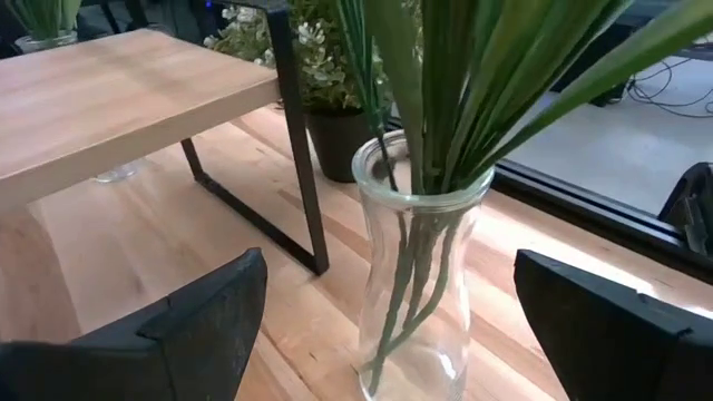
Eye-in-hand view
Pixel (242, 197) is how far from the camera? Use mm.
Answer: 351
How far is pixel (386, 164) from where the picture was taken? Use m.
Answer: 0.121
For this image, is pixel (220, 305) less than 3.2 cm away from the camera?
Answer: nope
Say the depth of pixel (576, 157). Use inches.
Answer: 74.4
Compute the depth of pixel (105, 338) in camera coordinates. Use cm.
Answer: 5.8
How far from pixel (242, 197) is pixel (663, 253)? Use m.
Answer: 0.349
